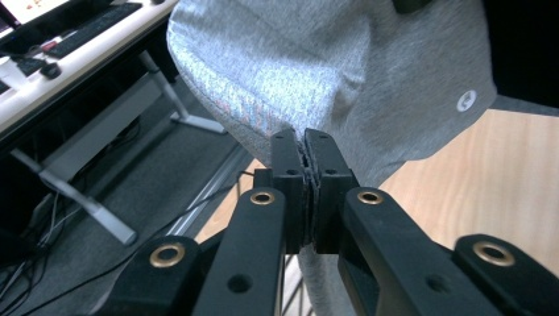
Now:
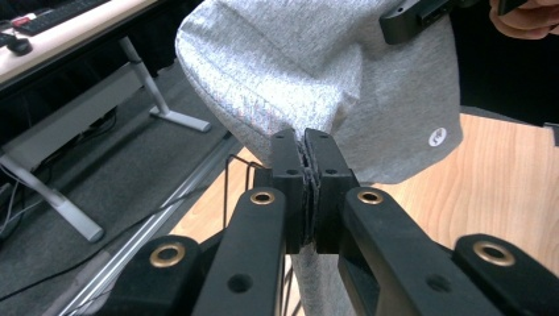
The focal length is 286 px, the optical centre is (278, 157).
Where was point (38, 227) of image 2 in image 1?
[79, 232]
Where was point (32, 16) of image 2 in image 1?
[58, 39]
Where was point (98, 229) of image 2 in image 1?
[131, 233]
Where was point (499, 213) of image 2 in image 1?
[509, 209]
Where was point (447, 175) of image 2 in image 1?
[456, 172]
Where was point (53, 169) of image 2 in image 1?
[87, 178]
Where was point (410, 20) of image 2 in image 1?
moved
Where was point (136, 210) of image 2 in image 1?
[164, 213]
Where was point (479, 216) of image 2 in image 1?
[488, 212]
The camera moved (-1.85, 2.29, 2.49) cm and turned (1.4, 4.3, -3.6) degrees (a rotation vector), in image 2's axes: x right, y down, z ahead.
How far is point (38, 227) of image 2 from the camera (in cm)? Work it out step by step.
In image 1: (79, 232)
Lens distortion: small
Without the rotation = (79, 232) rotated by (-1.4, -4.3, 3.6) degrees = (39, 230)
Parallax in y = 230 − 227 = 3 px, too small to triangulate
Estimated depth ≈ 135.8 cm
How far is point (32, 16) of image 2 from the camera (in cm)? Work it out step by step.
In image 1: (58, 39)
Lens distortion: small
Without the rotation = (58, 39) rotated by (-1.4, -4.3, 3.6) degrees = (33, 25)
Parallax in y = 25 − 16 = 9 px, too small to triangulate
Estimated depth ≈ 116.4 cm
